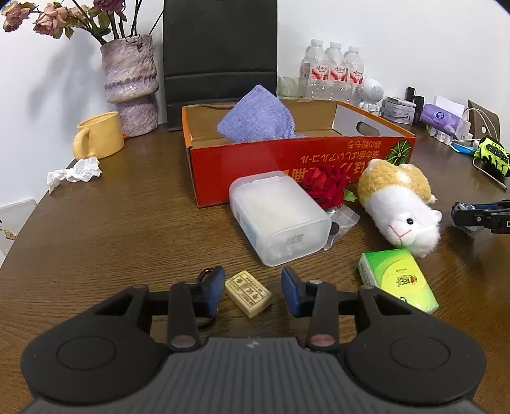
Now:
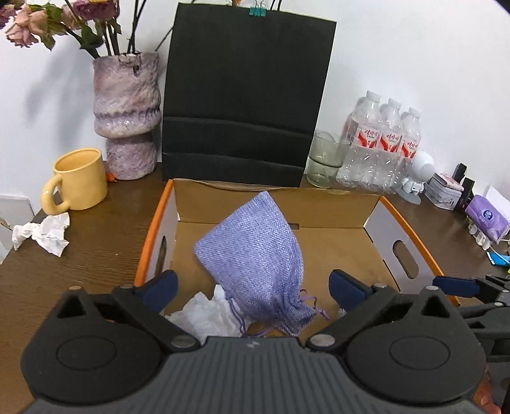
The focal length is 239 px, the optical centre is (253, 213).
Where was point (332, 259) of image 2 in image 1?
hidden
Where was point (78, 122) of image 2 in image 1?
[81, 107]
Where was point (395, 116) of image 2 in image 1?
[338, 53]
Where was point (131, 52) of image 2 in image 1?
[133, 34]
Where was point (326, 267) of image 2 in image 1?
hidden
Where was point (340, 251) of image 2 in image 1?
hidden
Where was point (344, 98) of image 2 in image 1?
[295, 49]
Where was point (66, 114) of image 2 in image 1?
[70, 103]
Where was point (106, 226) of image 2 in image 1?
[133, 157]
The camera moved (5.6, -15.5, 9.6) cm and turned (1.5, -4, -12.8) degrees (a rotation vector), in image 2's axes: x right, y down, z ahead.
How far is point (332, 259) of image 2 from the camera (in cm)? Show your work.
Match in image 1: hidden, so can't triangulate
Depth by eye ≈ 32.4 cm
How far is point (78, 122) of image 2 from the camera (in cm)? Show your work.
Match in image 1: (81, 107)
Lens distortion: too large to triangulate
Depth by eye ≈ 42.8 cm
